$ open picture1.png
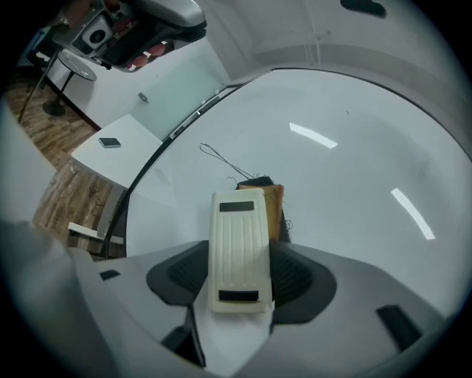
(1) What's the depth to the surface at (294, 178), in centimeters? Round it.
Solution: Approximately 12 cm
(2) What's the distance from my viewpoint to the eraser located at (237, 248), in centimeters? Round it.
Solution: Approximately 8 cm
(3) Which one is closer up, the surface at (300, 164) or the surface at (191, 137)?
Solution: The surface at (300, 164)
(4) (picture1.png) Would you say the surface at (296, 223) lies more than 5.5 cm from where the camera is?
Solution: Yes
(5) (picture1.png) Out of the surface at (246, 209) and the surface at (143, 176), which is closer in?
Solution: The surface at (246, 209)
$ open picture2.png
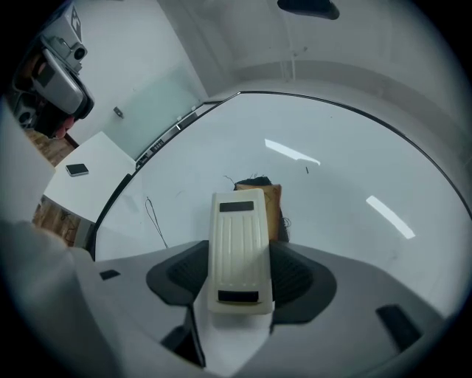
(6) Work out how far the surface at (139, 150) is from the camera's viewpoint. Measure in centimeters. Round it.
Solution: Approximately 157 cm
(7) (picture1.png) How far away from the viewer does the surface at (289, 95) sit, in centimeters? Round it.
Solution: Approximately 21 cm
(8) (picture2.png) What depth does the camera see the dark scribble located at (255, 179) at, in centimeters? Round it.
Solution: Approximately 13 cm
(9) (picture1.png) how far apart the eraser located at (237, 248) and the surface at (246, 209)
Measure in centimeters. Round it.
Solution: Approximately 3 cm
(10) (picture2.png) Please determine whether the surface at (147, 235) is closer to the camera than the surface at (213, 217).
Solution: No
